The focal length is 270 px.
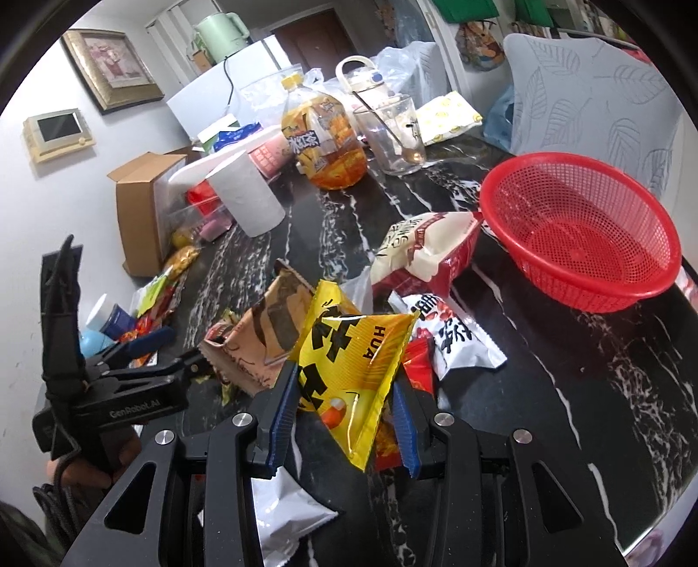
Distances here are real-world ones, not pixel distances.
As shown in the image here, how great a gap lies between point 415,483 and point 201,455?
125 mm

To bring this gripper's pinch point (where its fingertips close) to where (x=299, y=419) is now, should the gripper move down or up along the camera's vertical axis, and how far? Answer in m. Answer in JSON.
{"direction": "down", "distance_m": 0.055}

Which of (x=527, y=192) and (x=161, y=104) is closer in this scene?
(x=527, y=192)

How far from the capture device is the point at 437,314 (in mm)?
160

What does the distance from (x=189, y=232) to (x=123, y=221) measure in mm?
159

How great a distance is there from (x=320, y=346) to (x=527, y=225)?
0.218 metres

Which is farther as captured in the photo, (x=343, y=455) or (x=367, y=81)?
(x=367, y=81)

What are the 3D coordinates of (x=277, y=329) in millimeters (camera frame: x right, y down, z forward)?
(-41, 19, 164)

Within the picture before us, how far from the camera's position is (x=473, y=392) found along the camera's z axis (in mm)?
149

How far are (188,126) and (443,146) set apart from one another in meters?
1.007

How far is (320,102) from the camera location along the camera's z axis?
0.980ft

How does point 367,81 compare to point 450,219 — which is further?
point 367,81

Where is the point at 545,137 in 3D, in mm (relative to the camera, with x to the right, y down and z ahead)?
(429, -341, 371)

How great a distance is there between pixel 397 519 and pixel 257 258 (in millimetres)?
348

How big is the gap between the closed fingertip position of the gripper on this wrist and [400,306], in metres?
0.066

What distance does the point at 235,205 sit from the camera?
37.0 centimetres

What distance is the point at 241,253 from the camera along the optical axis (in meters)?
0.402

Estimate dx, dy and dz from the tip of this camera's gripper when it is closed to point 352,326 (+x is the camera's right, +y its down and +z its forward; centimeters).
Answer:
(0.2, -2.5, -2.0)

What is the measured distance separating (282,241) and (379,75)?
39.0cm

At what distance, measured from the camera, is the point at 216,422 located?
21.2 cm

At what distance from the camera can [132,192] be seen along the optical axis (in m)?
0.373

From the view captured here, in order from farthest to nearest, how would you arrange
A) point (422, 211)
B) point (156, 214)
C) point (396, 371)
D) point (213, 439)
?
point (156, 214)
point (422, 211)
point (396, 371)
point (213, 439)

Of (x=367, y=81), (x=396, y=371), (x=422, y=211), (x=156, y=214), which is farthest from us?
(x=156, y=214)

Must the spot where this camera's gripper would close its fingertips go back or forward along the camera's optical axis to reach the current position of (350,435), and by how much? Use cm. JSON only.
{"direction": "back", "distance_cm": 2.5}

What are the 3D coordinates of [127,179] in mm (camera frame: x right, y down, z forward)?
(-431, -236, 366)

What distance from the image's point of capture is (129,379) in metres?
0.126

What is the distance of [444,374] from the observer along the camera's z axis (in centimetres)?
13.8
